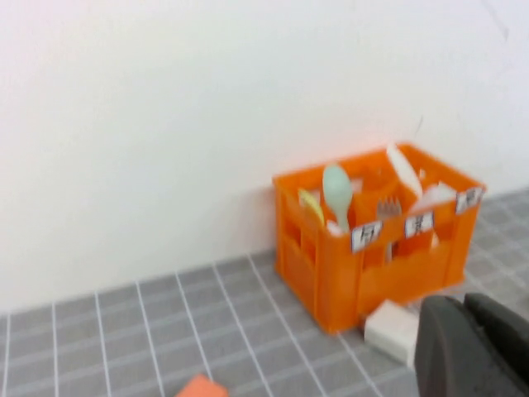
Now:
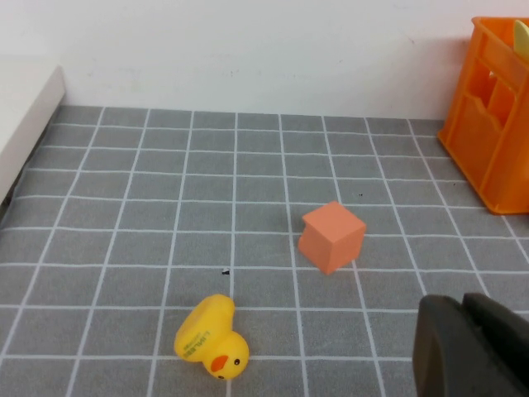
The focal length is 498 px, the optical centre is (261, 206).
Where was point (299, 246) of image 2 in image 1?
out of view
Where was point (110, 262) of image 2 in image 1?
out of view
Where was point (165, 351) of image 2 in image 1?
out of view
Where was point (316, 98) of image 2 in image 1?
[165, 262]
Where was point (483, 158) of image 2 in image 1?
[309, 289]
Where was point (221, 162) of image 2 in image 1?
[89, 355]
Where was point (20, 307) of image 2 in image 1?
out of view
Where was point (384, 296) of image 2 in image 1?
out of view
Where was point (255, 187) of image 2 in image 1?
[127, 372]
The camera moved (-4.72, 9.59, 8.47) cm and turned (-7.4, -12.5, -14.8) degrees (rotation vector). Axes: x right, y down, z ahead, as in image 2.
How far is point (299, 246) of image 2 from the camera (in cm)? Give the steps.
Match in image 1: out of view, so can't triangulate
Depth by eye ≈ 41.6 cm
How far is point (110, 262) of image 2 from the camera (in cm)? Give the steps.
Match in image 1: out of view, so can't triangulate
Depth by eye ≈ 39.5 cm
